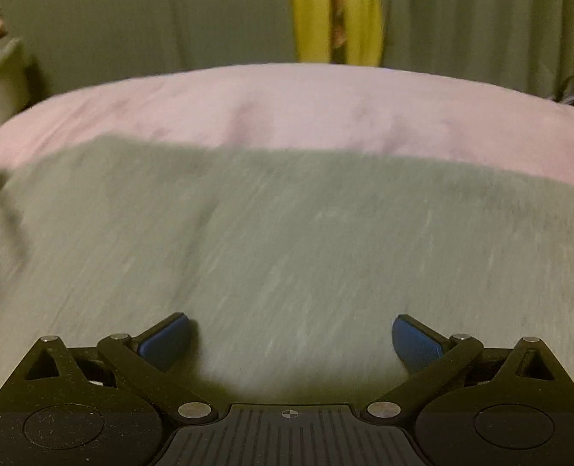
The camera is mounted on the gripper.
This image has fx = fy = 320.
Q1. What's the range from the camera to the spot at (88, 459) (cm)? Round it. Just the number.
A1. 4

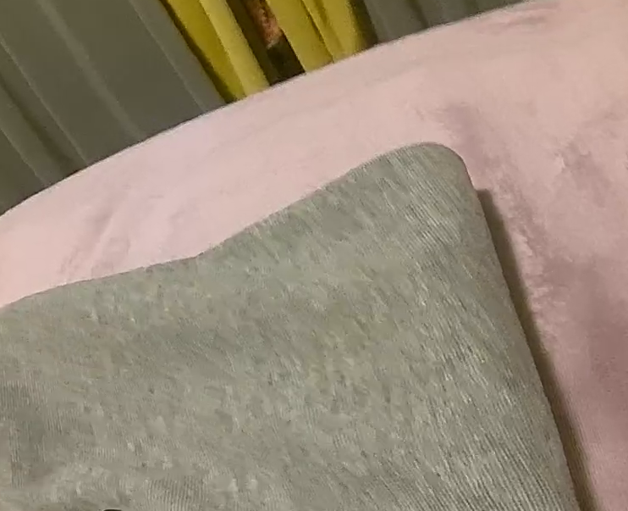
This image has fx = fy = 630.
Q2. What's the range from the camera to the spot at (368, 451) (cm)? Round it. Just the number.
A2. 20

